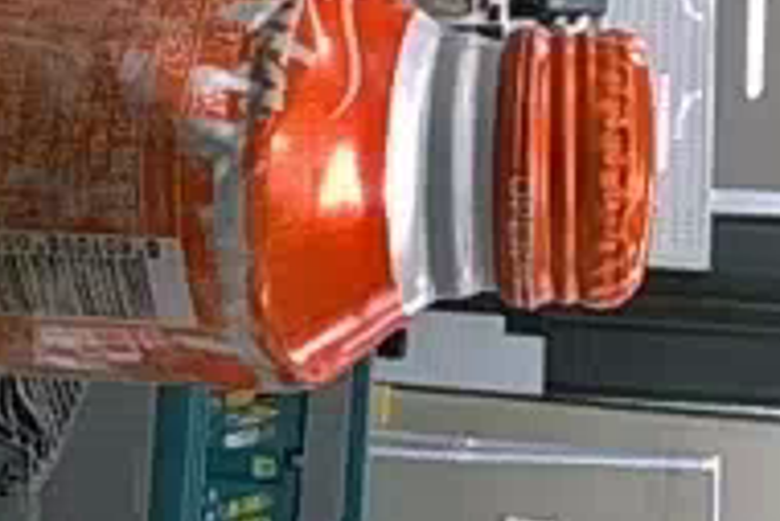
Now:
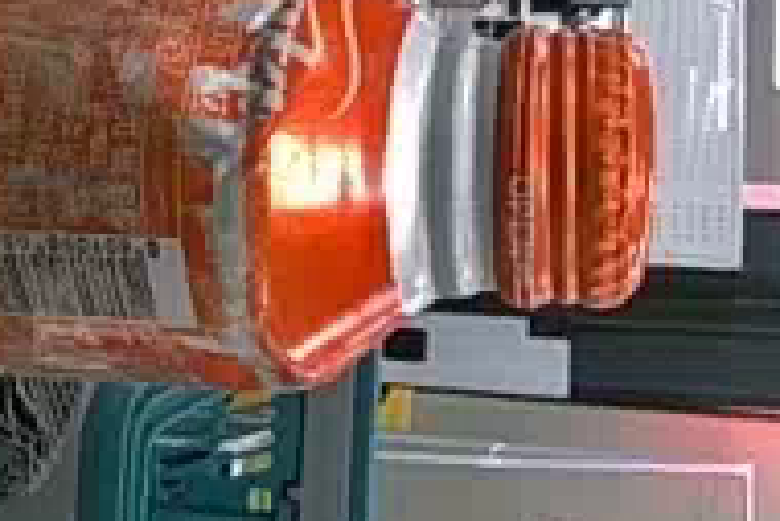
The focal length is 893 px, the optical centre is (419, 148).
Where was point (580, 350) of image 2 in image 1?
[555, 347]
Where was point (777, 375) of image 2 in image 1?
[742, 371]
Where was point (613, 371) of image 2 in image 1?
[587, 368]
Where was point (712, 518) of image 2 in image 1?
[678, 513]
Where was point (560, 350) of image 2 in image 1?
[535, 347]
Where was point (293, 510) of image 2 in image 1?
[296, 476]
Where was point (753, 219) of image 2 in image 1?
[721, 223]
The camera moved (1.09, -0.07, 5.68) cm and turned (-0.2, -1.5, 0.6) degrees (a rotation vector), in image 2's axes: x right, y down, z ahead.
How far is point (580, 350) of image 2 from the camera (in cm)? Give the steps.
Match in image 1: (555, 347)
Lens distortion: small
Corrected for the turn = (555, 347) rotated by (0.2, 1.5, -0.6) degrees = (581, 343)
Disparity in y = 343 - 350 = -7 px, too small to triangulate
Depth ≈ 151.5 cm
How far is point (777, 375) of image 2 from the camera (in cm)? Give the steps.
Match in image 1: (742, 371)
Lens distortion: small
Corrected for the turn = (742, 371) rotated by (0.2, 1.5, -0.6) degrees = (771, 366)
Disparity in y = 366 - 375 = -9 px, too small to triangulate
Depth ≈ 147.7 cm
